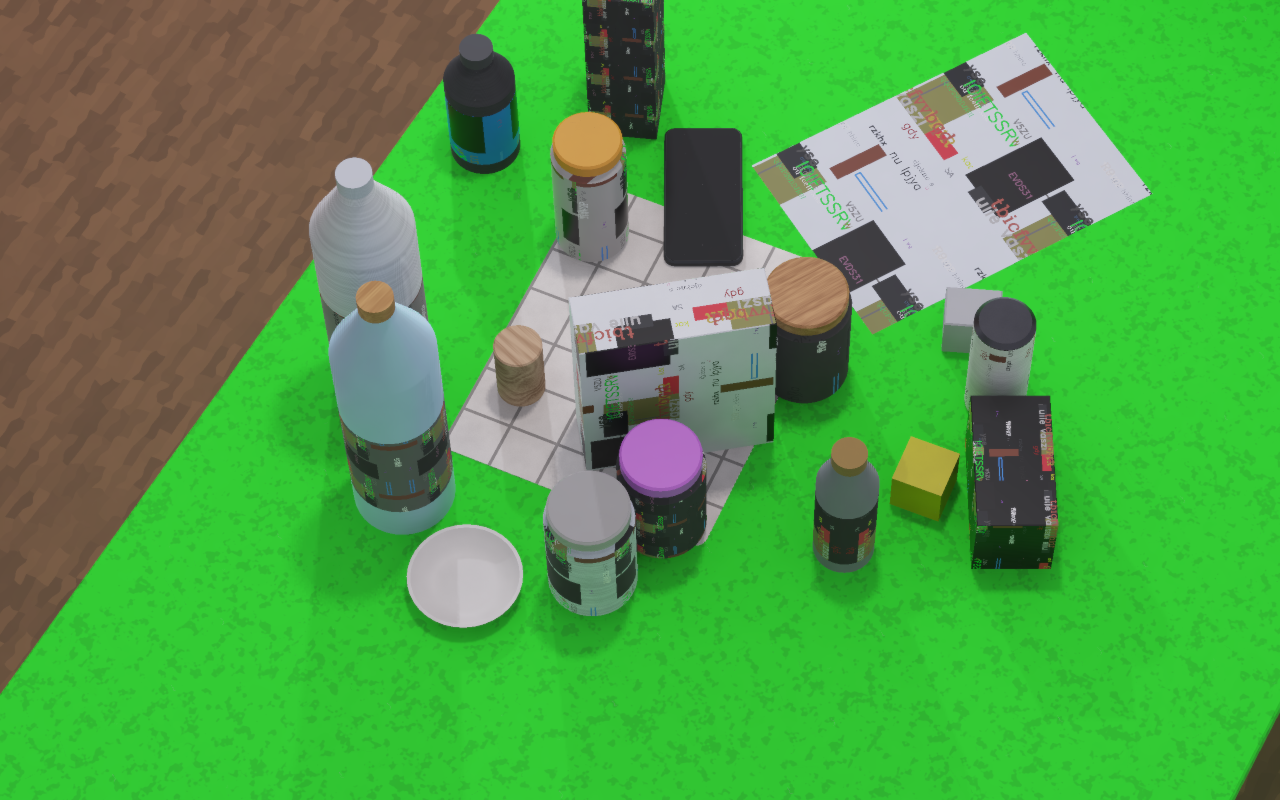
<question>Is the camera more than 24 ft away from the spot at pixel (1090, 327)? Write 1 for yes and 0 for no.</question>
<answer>0</answer>
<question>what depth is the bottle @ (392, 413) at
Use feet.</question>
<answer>Looks like 9.2 ft.</answer>
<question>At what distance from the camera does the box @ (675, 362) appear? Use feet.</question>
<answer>9.5 ft or so.</answer>
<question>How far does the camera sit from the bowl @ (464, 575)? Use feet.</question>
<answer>Approximately 9.7 ft.</answer>
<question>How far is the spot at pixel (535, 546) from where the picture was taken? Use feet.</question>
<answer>I'd say 9.8 ft.</answer>
